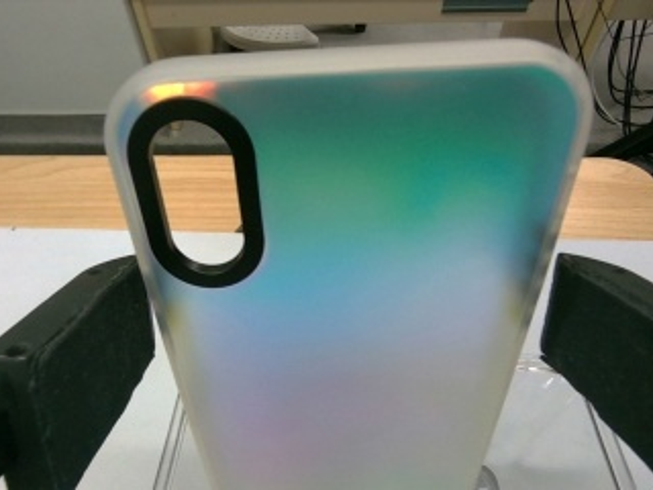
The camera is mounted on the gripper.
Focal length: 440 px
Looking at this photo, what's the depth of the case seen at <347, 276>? 70 mm.
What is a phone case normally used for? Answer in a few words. Protecting a phone from damage
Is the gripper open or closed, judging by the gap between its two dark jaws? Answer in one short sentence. The gripper is open, with its jaws spread apart.
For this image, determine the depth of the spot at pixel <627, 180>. 300 mm.
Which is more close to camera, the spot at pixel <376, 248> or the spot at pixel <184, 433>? The spot at pixel <376, 248>.
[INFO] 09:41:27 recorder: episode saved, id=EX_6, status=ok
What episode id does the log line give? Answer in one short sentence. The episode id is EX_6.
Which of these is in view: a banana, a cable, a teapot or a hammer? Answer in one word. Cable
